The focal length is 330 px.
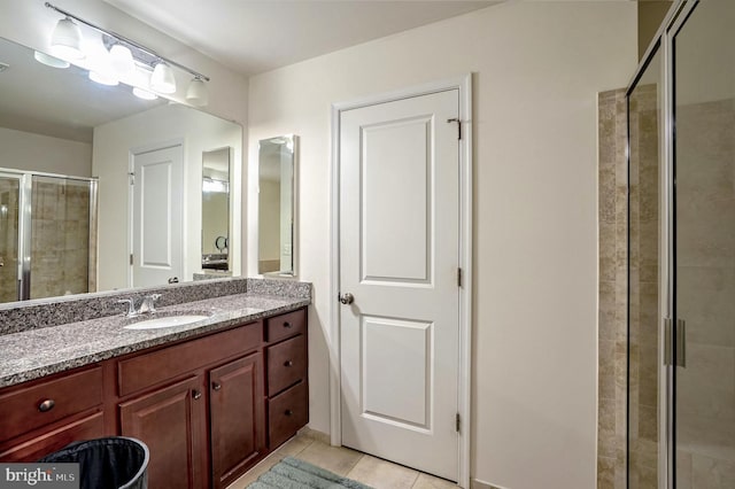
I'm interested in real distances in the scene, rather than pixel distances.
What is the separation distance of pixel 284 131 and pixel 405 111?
90 cm

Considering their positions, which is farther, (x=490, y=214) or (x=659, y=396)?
(x=490, y=214)

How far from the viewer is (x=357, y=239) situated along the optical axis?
2021 millimetres

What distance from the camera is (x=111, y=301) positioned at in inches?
67.9

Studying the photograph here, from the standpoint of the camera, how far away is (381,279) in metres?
1.96

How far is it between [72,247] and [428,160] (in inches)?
73.3

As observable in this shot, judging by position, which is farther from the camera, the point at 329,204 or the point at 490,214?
the point at 329,204

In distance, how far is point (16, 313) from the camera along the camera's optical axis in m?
1.40

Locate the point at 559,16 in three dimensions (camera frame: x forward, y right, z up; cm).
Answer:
(154, 89, 105)

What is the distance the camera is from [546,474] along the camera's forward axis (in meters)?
1.57

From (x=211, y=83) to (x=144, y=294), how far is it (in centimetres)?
140

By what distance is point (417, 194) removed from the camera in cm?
184

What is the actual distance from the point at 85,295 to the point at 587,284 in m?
2.37

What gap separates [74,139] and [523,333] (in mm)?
2407

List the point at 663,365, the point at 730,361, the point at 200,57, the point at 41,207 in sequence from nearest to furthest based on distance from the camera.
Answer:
the point at 730,361
the point at 663,365
the point at 41,207
the point at 200,57

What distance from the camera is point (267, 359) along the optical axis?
1901 millimetres

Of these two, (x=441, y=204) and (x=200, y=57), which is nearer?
(x=441, y=204)

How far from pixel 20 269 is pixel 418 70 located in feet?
7.00

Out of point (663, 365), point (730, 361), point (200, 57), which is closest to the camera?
point (730, 361)

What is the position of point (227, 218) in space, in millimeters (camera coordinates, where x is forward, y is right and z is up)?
(2385, -995, 184)

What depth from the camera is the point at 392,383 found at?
1.93 m

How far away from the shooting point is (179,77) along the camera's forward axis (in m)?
2.03

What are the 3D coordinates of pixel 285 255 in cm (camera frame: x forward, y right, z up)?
(225, -55, -7)
